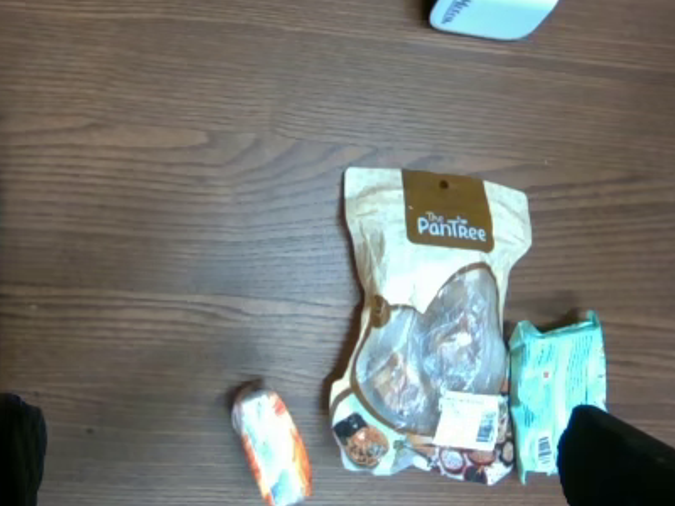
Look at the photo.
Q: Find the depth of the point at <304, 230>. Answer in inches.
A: ~16.5 inches
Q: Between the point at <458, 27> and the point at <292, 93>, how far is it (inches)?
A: ~5.8 inches
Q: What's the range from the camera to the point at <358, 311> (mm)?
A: ~423 millimetres
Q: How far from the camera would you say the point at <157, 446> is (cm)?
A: ~38.4 centimetres
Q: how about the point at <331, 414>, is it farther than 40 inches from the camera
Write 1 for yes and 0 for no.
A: 0
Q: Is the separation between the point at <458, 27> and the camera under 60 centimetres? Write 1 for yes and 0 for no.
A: 1
